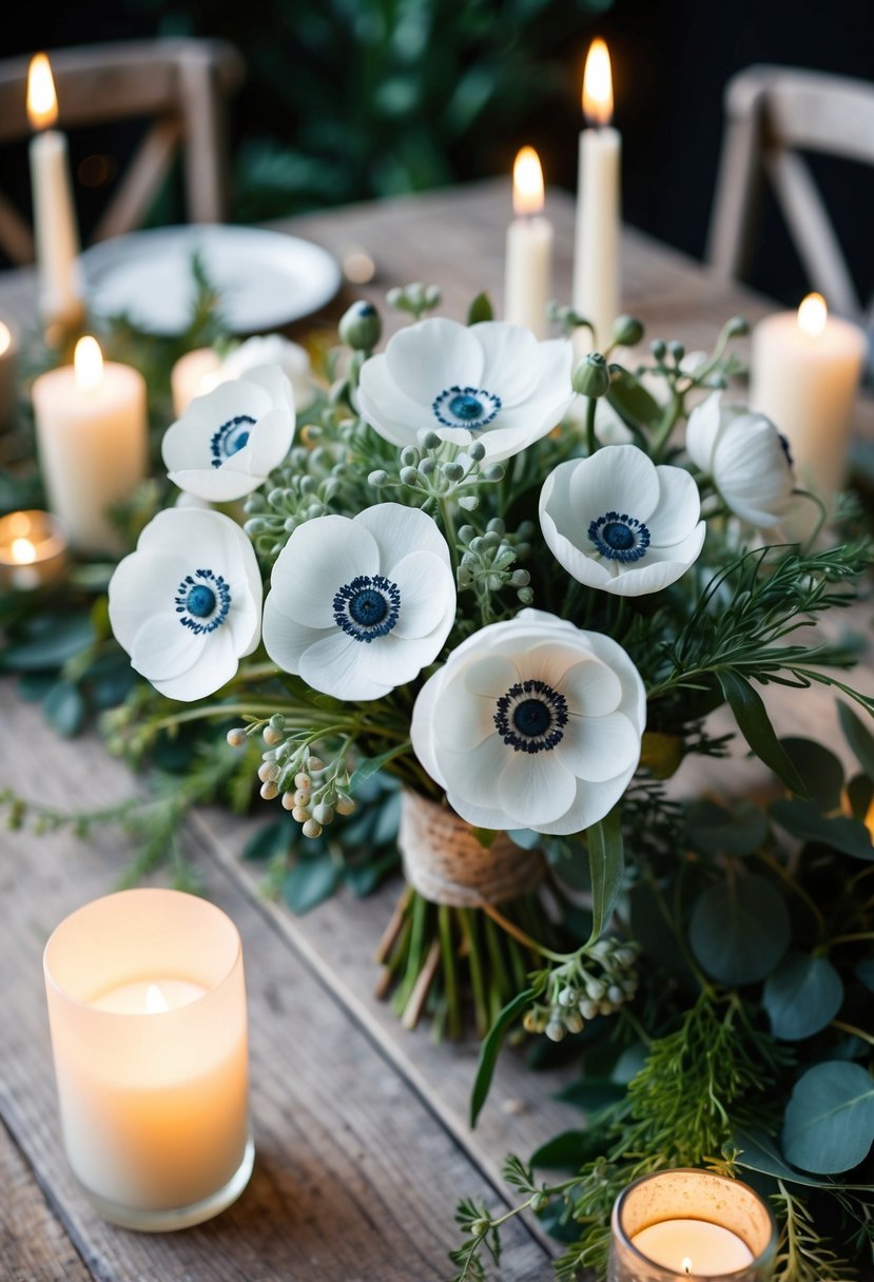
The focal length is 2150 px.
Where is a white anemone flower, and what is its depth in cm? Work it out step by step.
Pixel: (530, 724)
Edge pixels: (415, 753), (643, 696)
Size in pixels = √((643 − 415)² + (753 − 696)²) = 235 px
True size ≈ 8.0 cm
Distance = focal length × true size / size in pixels = 2150 × 8.0 / 235 = 73.2 cm
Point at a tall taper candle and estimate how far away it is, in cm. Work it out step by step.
Pixel: (598, 209)
Edge pixels: (598, 350), (600, 40)
Size in pixels = √((600 − 598)² + (350 − 40)²) = 310 px
True size ≈ 18.9 cm
Distance = focal length × true size / size in pixels = 2150 × 18.9 / 310 = 131.1 cm
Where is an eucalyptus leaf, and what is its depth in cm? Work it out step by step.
Pixel: (493, 1049)
Edge pixels: (470, 1128), (525, 989)
Size in pixels = √((525 − 470)² + (1128 − 989)²) = 149 px
True size ≈ 5.7 cm
Distance = focal length × true size / size in pixels = 2150 × 5.7 / 149 = 82.2 cm
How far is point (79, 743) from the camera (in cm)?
110.7
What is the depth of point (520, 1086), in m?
0.898
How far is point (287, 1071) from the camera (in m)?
0.906
